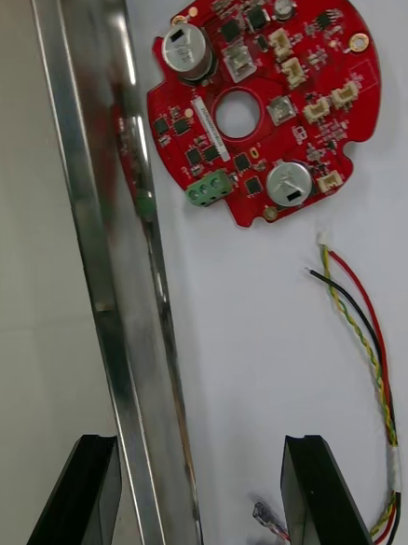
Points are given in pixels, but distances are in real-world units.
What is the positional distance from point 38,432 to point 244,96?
0.624 ft

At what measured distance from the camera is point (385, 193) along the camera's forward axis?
15.5 cm

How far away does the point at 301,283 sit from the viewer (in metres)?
0.165

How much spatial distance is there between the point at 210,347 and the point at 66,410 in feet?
0.269

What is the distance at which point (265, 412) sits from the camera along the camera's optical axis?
0.586 ft

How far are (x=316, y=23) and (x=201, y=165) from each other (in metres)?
0.066

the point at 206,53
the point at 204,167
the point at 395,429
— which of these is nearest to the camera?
the point at 206,53

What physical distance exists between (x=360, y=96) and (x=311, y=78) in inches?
0.76

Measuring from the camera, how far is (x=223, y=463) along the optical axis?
0.611ft

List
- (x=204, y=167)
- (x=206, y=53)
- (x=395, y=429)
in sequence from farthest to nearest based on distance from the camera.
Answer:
1. (x=395, y=429)
2. (x=204, y=167)
3. (x=206, y=53)

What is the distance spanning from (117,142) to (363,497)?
0.675 ft

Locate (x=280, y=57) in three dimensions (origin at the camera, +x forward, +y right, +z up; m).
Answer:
(0.136, 0.029, 0.081)

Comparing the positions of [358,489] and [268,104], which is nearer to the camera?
[268,104]

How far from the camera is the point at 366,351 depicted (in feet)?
0.556

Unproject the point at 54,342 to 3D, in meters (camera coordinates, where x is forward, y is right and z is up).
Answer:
(0.180, -0.073, -0.034)

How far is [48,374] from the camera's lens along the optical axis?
0.602 feet

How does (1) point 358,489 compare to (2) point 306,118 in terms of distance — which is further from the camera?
(1) point 358,489

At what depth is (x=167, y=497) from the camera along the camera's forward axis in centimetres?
16.6

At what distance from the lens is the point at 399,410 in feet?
0.572

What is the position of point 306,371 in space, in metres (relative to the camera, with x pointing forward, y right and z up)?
(0.173, 0.048, -0.047)

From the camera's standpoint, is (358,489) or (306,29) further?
(358,489)

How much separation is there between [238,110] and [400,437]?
0.553 ft

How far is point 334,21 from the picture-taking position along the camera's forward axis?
0.427 ft
